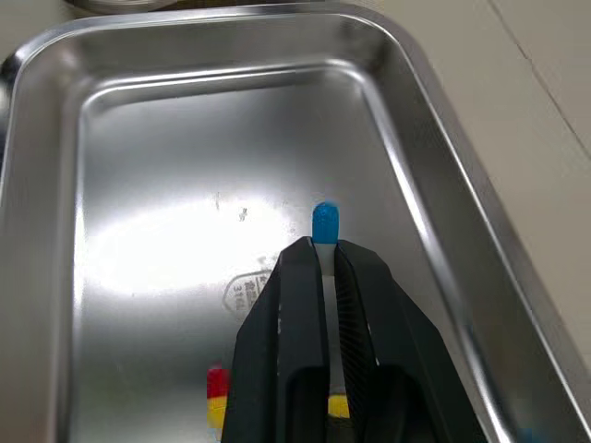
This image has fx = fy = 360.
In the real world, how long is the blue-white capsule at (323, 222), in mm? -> 21 mm
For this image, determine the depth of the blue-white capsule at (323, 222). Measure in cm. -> 9.3 cm
